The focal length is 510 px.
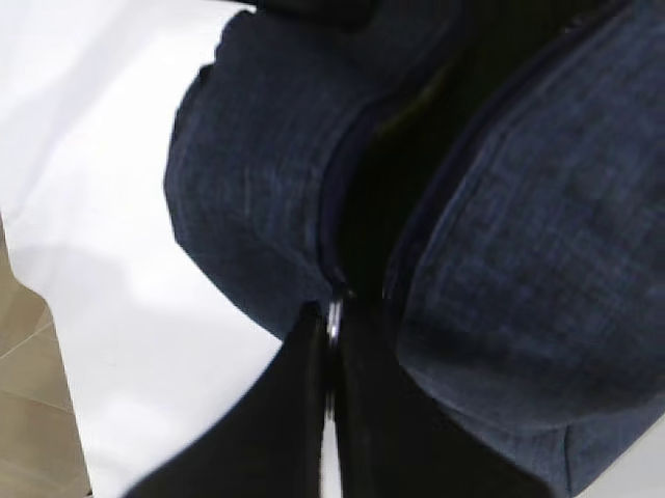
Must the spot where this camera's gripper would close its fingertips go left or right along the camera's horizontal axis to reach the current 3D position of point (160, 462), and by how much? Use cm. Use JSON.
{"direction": "left", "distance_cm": 9.2}

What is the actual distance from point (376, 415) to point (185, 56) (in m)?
0.409

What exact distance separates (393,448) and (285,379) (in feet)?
0.081

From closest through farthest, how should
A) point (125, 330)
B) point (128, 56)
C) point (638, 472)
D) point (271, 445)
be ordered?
point (271, 445), point (638, 472), point (125, 330), point (128, 56)

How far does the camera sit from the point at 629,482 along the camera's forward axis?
20.0 centimetres

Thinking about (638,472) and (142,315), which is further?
(142,315)

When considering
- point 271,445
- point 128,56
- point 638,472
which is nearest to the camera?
point 271,445

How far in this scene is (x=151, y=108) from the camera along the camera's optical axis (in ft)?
1.341

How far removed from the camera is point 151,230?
350mm

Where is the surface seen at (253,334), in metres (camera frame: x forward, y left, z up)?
(0.289, 0.046, -0.059)

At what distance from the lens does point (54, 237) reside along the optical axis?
381mm

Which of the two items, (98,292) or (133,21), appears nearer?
(98,292)

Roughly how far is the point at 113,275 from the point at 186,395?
0.107 metres

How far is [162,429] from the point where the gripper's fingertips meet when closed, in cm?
20.5

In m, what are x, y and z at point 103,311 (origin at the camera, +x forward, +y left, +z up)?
(0.334, 0.151, -0.053)

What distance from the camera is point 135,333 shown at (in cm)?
31.8

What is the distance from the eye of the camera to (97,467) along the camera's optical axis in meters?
0.286

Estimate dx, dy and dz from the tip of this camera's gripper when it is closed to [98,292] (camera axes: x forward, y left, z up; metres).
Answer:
(0.222, 0.157, -0.016)

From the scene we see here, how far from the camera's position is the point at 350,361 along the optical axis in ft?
0.295

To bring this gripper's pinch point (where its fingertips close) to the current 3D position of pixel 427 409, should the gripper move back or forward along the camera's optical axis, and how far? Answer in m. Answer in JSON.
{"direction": "back", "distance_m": 0.045}

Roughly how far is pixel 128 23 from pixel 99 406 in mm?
346

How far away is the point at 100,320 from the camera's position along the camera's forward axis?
332 millimetres

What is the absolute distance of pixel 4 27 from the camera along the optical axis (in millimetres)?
565

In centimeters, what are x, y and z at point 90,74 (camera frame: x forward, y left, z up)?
(46.0, 21.8, 14.0)

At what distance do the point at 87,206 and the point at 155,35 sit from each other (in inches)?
6.70

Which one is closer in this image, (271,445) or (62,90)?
(271,445)

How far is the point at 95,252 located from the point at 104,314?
52 mm
